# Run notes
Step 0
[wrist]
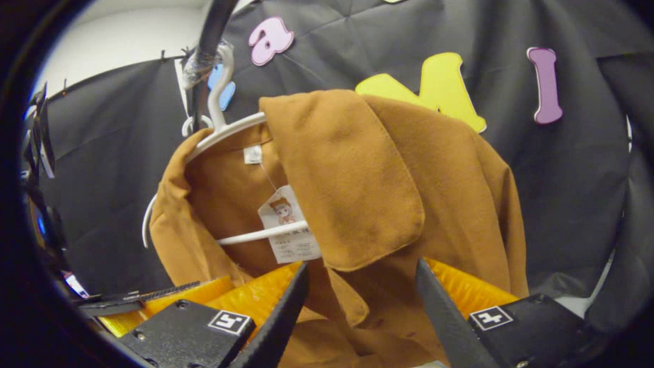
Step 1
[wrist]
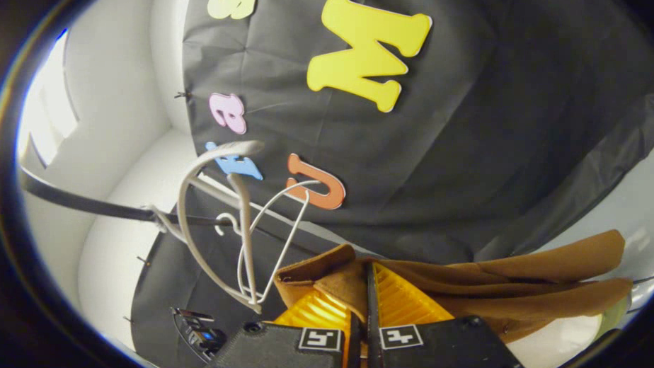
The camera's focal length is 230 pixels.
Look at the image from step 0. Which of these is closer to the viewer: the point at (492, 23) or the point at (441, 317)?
The point at (441, 317) is the nearer one.
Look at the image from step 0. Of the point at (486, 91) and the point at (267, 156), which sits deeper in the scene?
The point at (486, 91) sits farther back.
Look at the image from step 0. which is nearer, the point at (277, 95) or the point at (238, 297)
That would be the point at (238, 297).
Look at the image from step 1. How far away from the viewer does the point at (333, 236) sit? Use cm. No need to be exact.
Looks like 113 centimeters.
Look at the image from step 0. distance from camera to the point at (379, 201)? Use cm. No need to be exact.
12 centimeters, roughly.
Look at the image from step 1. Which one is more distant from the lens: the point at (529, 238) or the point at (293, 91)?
The point at (529, 238) is the more distant one.
